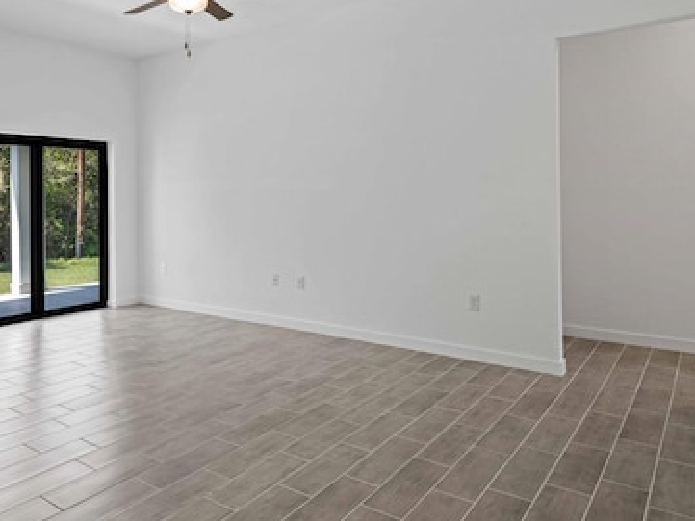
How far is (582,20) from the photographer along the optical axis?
4.52 m

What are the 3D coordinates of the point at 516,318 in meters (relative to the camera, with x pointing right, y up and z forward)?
(1.25, -0.41, 4.95)

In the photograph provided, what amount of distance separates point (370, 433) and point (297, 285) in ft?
8.55

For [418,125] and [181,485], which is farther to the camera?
[418,125]

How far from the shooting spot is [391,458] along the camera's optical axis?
327 centimetres

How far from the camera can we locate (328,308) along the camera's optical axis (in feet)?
19.1

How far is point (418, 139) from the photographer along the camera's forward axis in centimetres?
520

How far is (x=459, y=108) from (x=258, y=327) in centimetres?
287

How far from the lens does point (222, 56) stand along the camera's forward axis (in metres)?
6.21

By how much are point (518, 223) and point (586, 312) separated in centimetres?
165

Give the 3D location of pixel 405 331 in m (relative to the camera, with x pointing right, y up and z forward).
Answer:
(0.46, -0.59, 5.43)

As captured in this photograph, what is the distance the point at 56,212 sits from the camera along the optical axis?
246 inches

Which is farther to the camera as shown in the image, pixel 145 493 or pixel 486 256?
pixel 486 256

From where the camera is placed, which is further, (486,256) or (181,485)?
(486,256)

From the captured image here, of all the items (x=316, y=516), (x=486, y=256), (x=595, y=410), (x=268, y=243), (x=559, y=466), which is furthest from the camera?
(x=268, y=243)

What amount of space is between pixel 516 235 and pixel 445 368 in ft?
3.80

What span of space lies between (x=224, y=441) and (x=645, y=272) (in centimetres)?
414

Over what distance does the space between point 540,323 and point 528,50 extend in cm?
207

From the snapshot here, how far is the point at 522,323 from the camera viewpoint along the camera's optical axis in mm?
4928

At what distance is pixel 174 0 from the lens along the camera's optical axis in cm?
386

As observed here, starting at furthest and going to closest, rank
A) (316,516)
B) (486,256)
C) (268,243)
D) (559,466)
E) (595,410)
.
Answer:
(268,243), (486,256), (595,410), (559,466), (316,516)

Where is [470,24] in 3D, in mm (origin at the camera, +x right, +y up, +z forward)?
(973, 1922, 4869)

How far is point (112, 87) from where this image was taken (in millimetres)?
6599
